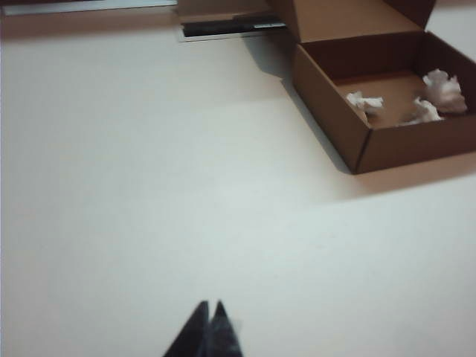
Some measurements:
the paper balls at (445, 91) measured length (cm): 5.9
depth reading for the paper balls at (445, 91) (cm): 43.3
